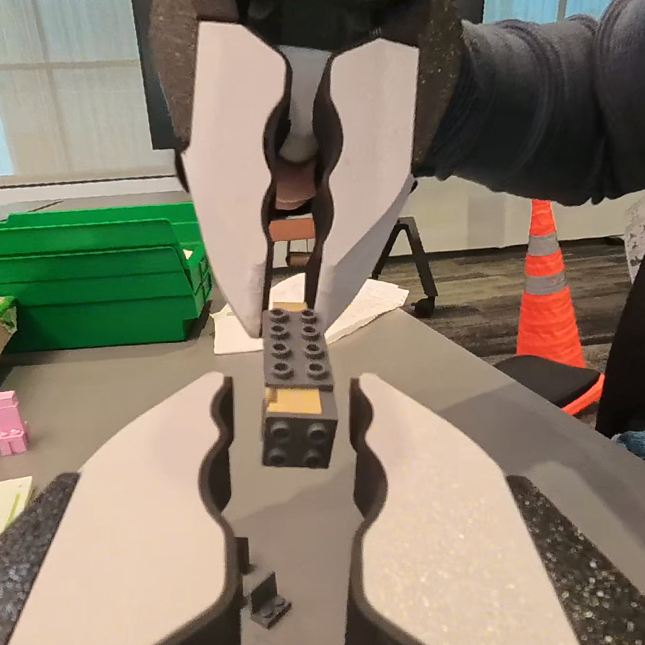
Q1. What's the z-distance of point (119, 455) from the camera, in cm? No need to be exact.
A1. approximately 9 centimeters

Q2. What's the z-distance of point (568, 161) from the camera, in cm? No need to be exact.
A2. approximately 37 centimeters

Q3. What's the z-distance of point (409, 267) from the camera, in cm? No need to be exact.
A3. approximately 423 centimeters

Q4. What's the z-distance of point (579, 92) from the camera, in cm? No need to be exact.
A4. approximately 35 centimeters

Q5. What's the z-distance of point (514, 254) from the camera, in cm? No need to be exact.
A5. approximately 458 centimeters

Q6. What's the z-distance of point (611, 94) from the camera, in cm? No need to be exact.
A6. approximately 35 centimeters

